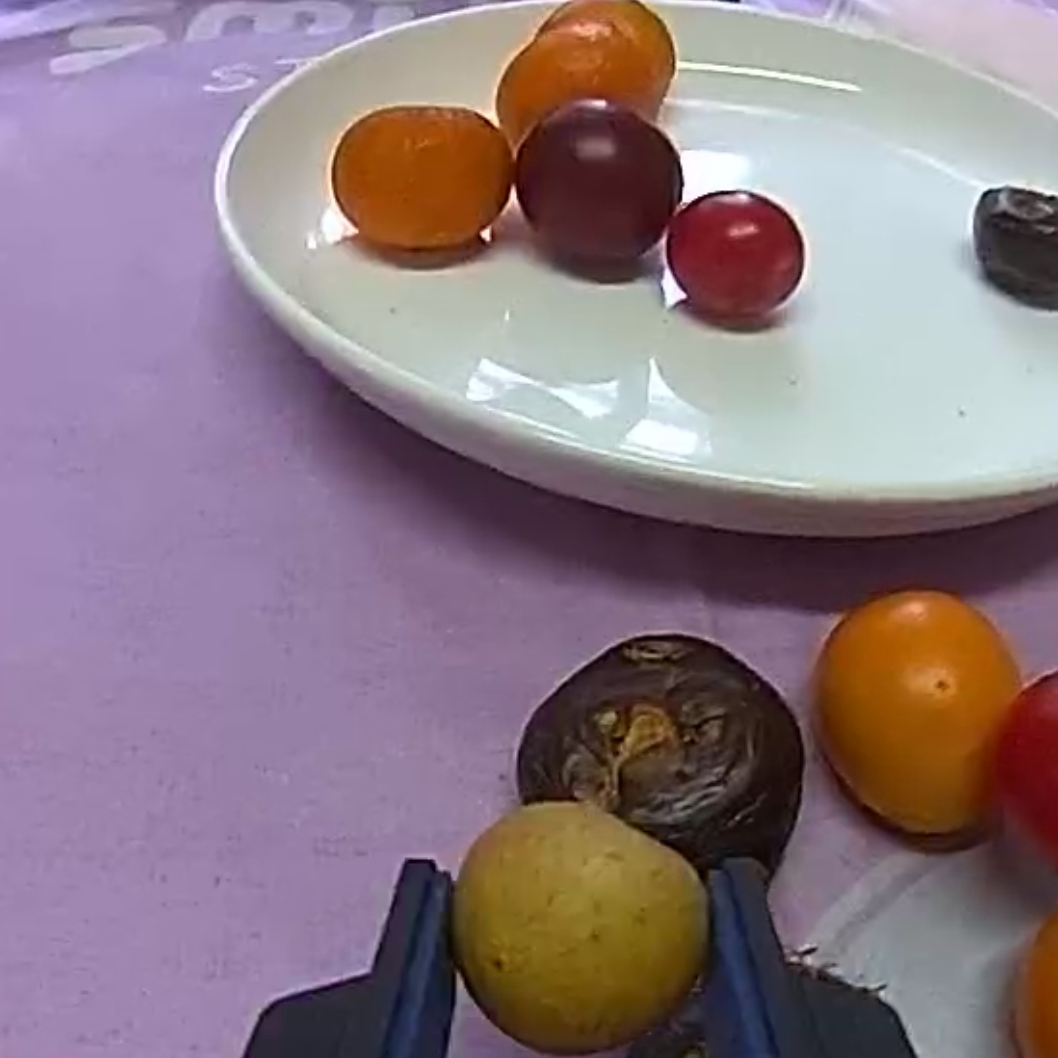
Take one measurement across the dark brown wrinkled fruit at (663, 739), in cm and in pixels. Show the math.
True size ≈ 4.1 cm
Edge pixels: (550, 694), (800, 795)
Apparent size = √((800 − 550)² + (795 − 694)²) = 270 px
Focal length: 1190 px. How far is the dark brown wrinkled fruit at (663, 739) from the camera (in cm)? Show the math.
Depth = focal length × true size / apparent size = 1190 × 4.1 / 270 = 18.1 cm
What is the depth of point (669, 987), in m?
0.11
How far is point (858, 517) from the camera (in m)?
0.20
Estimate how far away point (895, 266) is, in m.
0.30
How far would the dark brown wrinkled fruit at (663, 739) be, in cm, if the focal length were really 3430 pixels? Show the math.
Depth = focal length × true size / apparent size = 3430 × 4.1 / 270 = 52.1 cm
